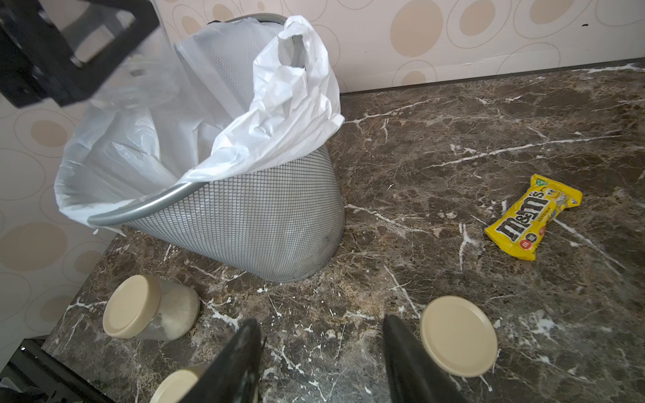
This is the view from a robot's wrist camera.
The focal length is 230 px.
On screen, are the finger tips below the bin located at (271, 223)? yes
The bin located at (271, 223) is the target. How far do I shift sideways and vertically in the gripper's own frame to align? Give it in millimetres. 57 millimetres left, then 44 millimetres down
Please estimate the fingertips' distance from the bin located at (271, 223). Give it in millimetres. 165 millimetres
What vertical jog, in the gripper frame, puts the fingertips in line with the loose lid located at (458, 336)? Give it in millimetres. 173 millimetres down
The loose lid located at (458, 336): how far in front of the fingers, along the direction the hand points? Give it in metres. 0.116 metres
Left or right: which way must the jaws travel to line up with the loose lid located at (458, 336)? right
